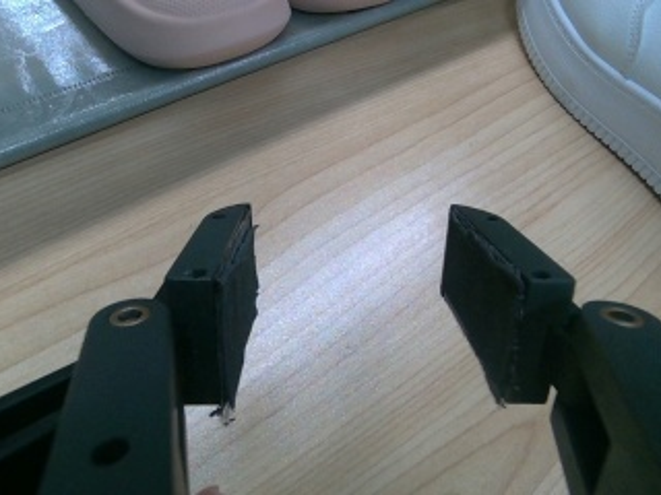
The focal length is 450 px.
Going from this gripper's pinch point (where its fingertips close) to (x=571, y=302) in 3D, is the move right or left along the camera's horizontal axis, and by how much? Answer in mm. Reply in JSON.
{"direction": "right", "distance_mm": 34}

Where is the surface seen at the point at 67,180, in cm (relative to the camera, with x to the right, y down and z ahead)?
(-10.8, -2.8, 18.1)

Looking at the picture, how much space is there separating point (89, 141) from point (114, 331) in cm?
15.3

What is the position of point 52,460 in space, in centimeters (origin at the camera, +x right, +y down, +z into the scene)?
(-3.1, 2.4, 4.9)

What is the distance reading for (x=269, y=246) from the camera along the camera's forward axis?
180 mm

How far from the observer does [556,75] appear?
9.76 inches

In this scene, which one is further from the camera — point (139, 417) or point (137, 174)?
point (137, 174)

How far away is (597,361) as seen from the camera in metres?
0.065

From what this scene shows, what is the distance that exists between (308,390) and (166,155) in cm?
11.8

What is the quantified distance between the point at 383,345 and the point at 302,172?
85mm

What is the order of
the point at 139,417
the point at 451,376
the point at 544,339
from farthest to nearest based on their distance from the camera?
the point at 451,376 > the point at 544,339 > the point at 139,417

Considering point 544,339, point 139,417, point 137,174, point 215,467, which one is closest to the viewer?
point 139,417

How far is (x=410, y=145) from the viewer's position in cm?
21.9

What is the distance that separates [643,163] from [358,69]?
0.499 feet

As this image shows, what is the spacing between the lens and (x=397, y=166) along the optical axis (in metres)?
0.211

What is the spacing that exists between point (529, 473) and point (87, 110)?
0.743 ft

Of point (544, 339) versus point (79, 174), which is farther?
point (79, 174)

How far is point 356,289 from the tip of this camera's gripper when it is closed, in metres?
0.067

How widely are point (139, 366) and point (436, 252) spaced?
5.77 inches

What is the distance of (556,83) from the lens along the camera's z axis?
9.81 inches

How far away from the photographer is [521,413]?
161mm

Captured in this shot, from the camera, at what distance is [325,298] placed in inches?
6.81

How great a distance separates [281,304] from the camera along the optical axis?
0.169 meters

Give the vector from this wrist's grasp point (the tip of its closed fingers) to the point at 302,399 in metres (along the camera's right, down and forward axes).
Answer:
(-0.017, 0.050, 0.041)

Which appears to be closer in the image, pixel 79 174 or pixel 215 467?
pixel 215 467

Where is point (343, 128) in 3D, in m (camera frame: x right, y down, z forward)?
(0.006, -0.058, 0.218)

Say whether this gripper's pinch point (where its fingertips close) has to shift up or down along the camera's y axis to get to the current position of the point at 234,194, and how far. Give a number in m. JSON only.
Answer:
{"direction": "up", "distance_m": 0.024}
